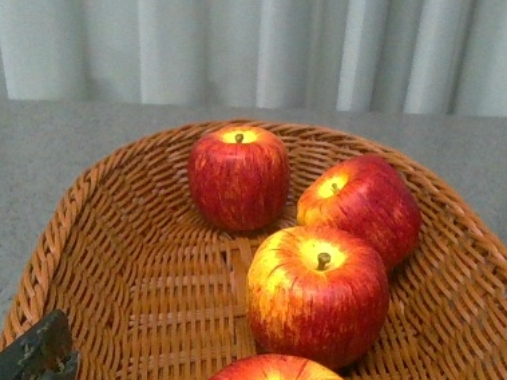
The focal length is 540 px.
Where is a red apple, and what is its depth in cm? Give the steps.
Position in the image: (238, 171)
Opposite edges: (238, 126), (238, 230)
Apparent size = 230 - 126 = 104 px
True size ≈ 7.2 cm
Depth = focal length * true size / apparent size = 540 * 7.2 / 104 = 37.4 cm
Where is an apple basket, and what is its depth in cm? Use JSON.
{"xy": [146, 281], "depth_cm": 33.6}
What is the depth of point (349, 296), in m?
0.238
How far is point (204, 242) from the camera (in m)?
0.371
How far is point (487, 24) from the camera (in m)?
0.633
